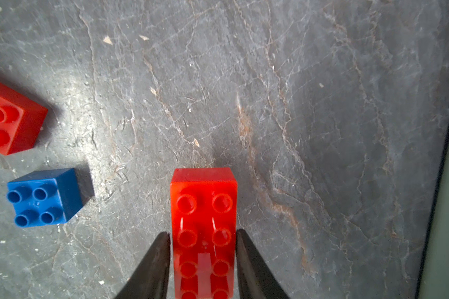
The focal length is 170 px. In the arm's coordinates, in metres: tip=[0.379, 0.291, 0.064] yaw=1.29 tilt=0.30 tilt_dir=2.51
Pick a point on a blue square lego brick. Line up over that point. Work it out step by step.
Blue square lego brick: at (43, 196)
Going straight down, the gripper lands at: (202, 247)
Offset right in the image ≈ -0.102 m
Offset up in the image ≈ 0.017 m
Image right, in the arm's axes = (cos(yaw), sin(yaw)) = (cos(1.29), sin(1.29)) = (0.277, 0.961)
Image up, in the arm's axes = (-sin(yaw), cos(yaw)) = (-0.961, 0.277)
Move = offset right × image right + offset up × image up = -0.102 × (0.277, 0.961) + 0.017 × (-0.961, 0.277) = (-0.045, -0.093) m
Goal = tip + move = (0.379, 0.291) + (-0.045, -0.093) = (0.334, 0.198) m
Distance to move = √((-0.045)² + (-0.093)²) = 0.103 m
Lined up to begin with (within 0.02 m)? 0.103 ≥ 0.02, so no
